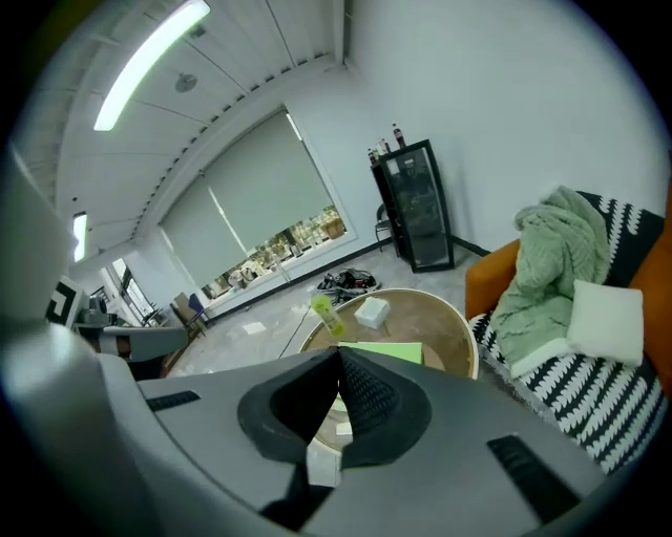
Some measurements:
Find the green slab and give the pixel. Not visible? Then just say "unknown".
(392, 350)
